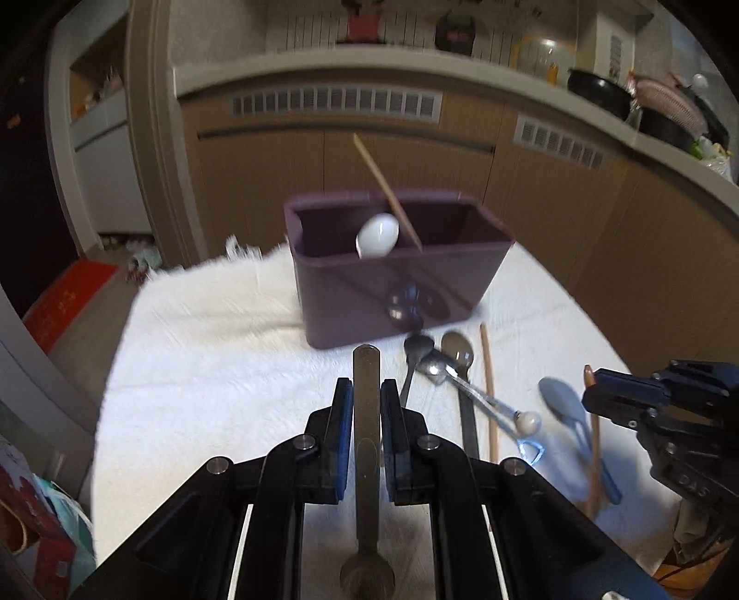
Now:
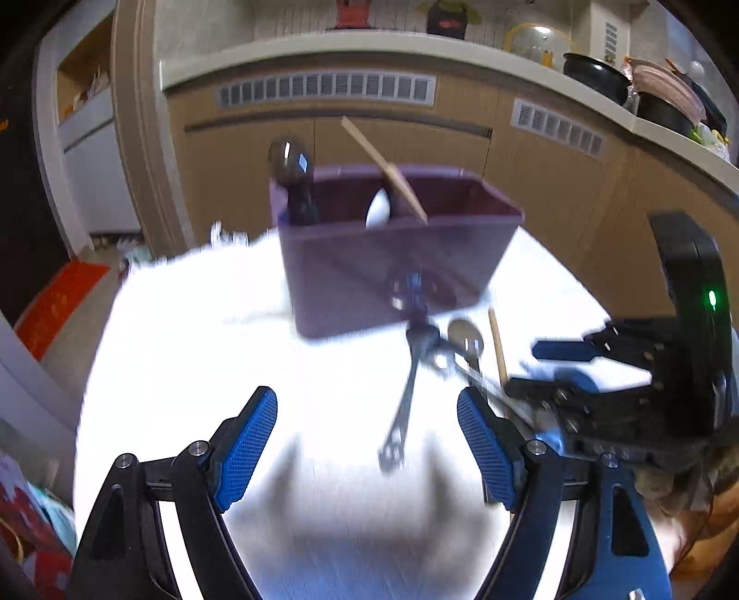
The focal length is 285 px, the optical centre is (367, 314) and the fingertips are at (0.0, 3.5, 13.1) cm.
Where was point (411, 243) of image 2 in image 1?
[407, 266]
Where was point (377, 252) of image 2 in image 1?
[377, 267]
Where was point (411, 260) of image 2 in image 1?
[409, 275]
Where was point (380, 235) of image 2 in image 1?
[380, 260]
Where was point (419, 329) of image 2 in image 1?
[415, 340]
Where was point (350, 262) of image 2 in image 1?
[354, 277]
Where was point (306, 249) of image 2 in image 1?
[318, 273]
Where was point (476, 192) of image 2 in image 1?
[472, 217]
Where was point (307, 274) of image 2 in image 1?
[317, 293]
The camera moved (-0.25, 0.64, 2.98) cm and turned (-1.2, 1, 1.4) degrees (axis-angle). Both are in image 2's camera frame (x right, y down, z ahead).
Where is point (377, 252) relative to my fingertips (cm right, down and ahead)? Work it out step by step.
Same point in image 1: (377, 267)
Lens distortion: small
Without the rotation = (377, 267) rotated by (1.2, -1, -1.4) degrees = (371, 261)
Parallax in y = 261 - 252 = 9 px, too small to triangulate
Depth ~ 17.5 cm
Right of the camera = (x - centre x) * depth / focal length = (377 - 367) * 17.5 / 285 = 0.6 cm
Down from the camera = (y - centre y) * depth / focal length = (252 - 314) * 17.5 / 285 = -3.8 cm
Offset = (right, down, depth) - fingertips = (0.6, -3.8, 17.5) - (0.0, 3.5, 13.1) = (0.6, -7.3, 4.4) cm
Between the fingers? no
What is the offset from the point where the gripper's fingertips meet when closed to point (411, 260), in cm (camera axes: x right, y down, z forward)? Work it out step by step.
Same point in image 1: (409, 275)
Lens distortion: small
Without the rotation = (409, 275) rotated by (1.2, -1, -1.4) degrees = (403, 268)
Parallax in x = 403 - 411 = -8 px, too small to triangulate
Depth ~ 19.3 cm
Right of the camera = (x - centre x) * depth / focal length = (411 - 367) * 19.3 / 285 = 3.0 cm
Down from the camera = (y - centre y) * depth / focal length = (260 - 314) * 19.3 / 285 = -3.7 cm
Offset = (right, down, depth) - fingertips = (3.0, -3.7, 19.3) - (0.0, 3.5, 13.1) = (3.0, -7.2, 6.2) cm
Between the fingers? no
